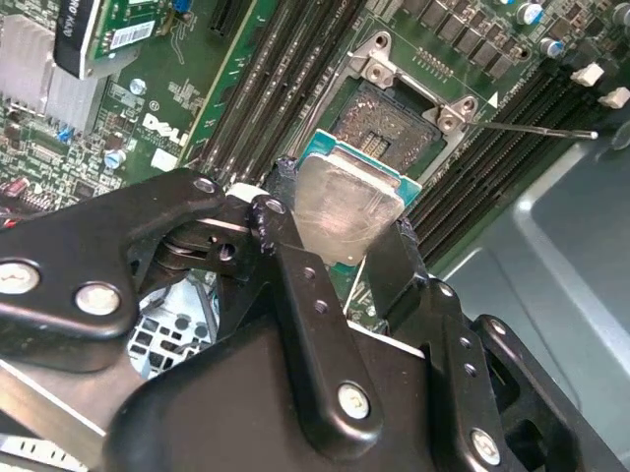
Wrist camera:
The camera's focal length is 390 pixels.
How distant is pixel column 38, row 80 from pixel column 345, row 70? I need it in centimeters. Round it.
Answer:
15 cm.
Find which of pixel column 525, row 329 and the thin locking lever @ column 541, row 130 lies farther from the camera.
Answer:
Pixel column 525, row 329.
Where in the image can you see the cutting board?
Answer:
No cutting board in view, so I can't say.
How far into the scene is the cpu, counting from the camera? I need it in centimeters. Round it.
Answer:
15 cm.
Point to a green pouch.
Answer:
The camera can't see the green pouch from here.
